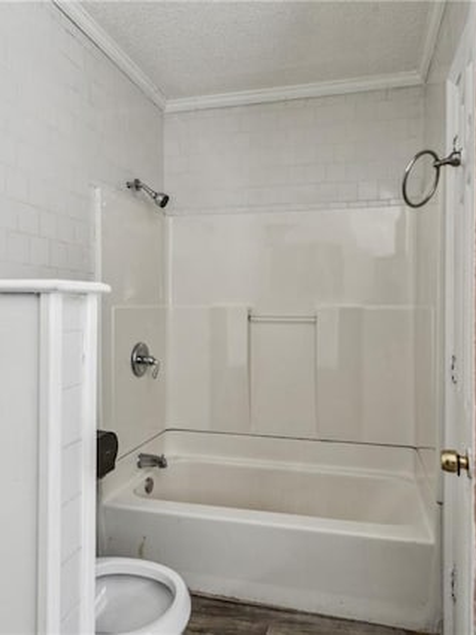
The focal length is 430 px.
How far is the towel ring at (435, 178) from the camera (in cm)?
135.6
